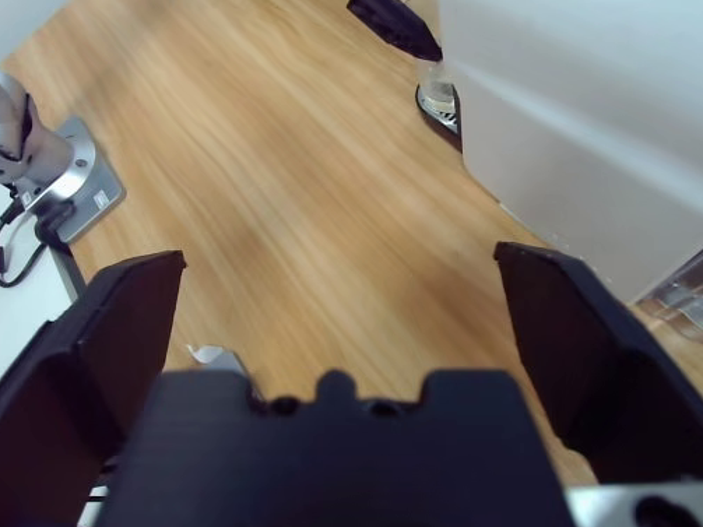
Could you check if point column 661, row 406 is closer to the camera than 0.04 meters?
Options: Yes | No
No
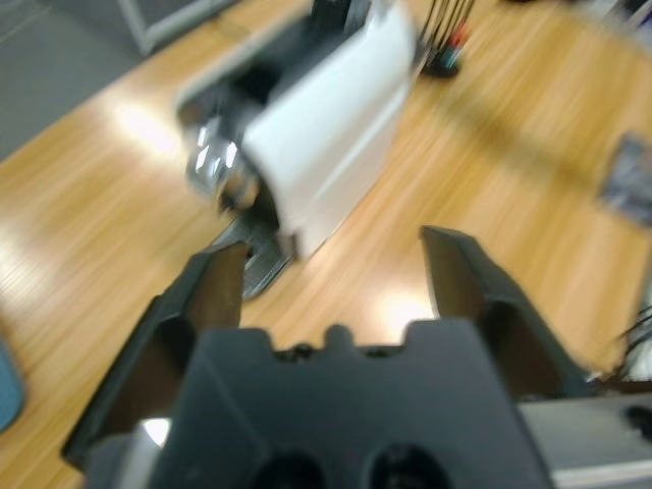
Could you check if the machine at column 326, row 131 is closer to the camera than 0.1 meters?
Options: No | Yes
No
